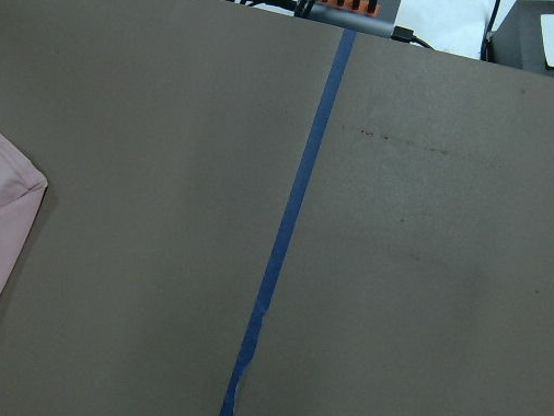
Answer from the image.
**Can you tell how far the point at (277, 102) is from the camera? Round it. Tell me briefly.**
Seen from the camera, the point at (277, 102) lies at a depth of 38 cm.

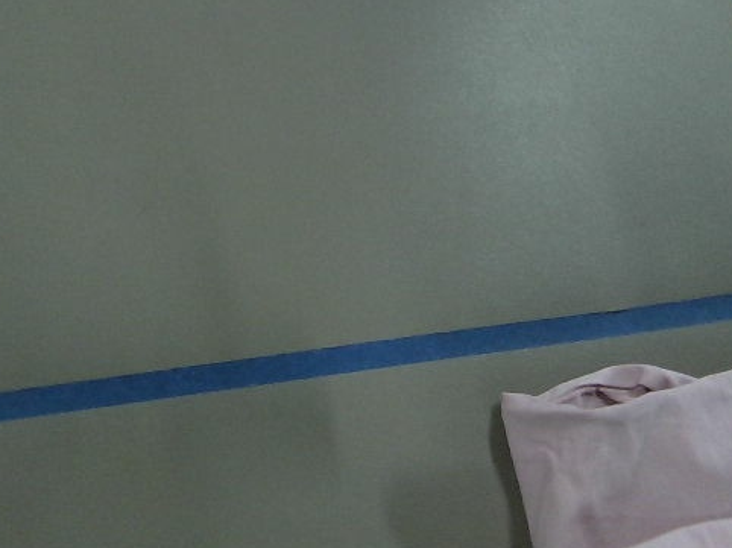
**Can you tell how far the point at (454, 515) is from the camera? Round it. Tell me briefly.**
Seen from the camera, the point at (454, 515) lies at a depth of 25 cm.

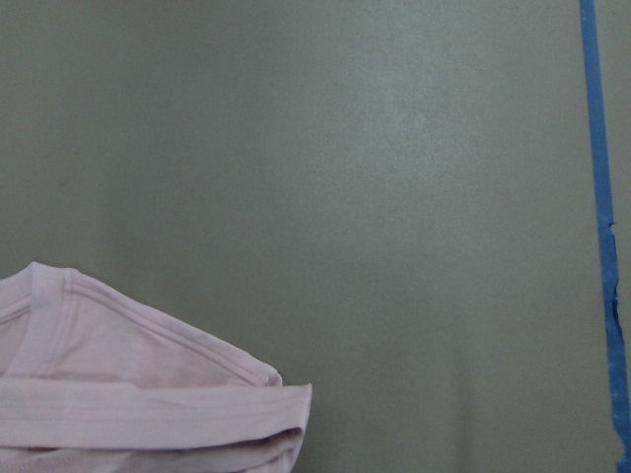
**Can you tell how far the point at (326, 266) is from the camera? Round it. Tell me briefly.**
Seen from the camera, the point at (326, 266) lies at a depth of 27 cm.

